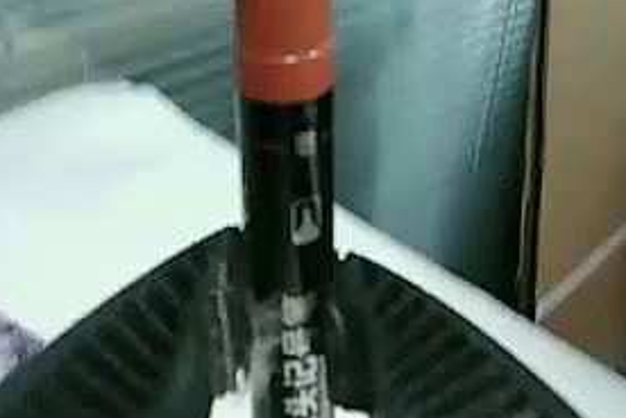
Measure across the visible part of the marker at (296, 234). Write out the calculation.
Physical size ≈ 1.1 cm
Edges: (246, 236), (333, 234)
Size in pixels = sqrt((333 - 246)^2 + (236 - 234)^2) = 87 px
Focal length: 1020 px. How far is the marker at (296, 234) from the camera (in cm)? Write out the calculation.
Depth = focal length * physical size / size in pixels = 1020 * 1.1 / 87 = 12.9 cm
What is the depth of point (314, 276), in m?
0.13
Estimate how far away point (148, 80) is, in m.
0.88
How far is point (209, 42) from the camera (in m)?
0.91
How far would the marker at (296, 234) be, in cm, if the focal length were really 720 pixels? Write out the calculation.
Depth = focal length * physical size / size in pixels = 720 * 1.1 / 87 = 9.1 cm
